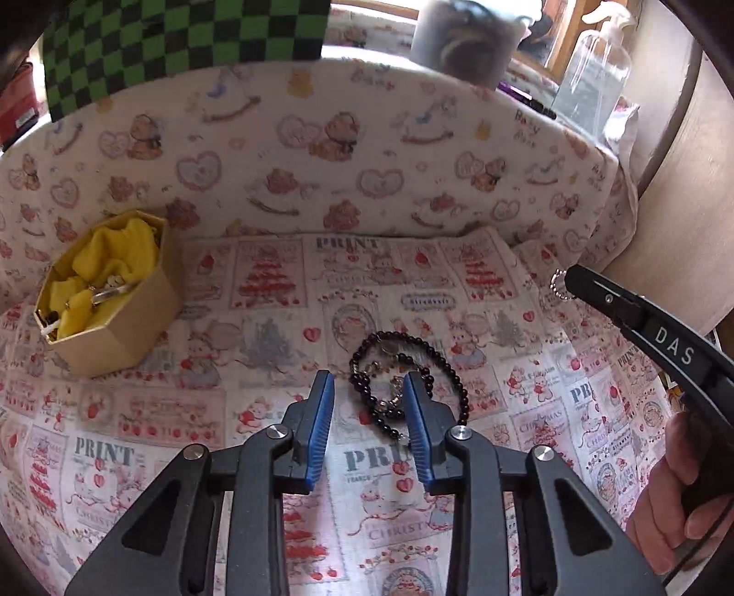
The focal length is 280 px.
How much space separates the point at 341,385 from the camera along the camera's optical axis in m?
0.158

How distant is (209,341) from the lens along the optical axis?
6.04 inches

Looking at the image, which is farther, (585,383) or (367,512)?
(585,383)

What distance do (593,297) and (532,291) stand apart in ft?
0.313

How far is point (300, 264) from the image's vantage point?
0.207 metres

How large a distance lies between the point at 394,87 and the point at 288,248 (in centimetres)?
14.3

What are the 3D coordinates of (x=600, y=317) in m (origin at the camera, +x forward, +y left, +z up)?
(0.268, -0.301, -0.014)

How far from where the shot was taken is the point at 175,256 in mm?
165

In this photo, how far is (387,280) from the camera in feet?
0.689

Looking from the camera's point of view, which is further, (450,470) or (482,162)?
(482,162)

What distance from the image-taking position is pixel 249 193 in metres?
0.182

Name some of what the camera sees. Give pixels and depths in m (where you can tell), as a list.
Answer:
- padded ledge [349,152]: 0.171 m
- bead necklace [403,386]
- printed cloth [257,321]: 0.169 m
- hexagonal box [110,294]

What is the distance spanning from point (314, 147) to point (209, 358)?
14.9 centimetres

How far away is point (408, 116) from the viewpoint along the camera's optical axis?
0.154 m

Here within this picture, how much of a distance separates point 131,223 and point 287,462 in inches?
8.18

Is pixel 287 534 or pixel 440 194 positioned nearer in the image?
pixel 287 534

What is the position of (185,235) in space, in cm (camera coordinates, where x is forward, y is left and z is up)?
(19.6, 15.1, 5.9)

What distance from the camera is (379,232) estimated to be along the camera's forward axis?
0.795ft
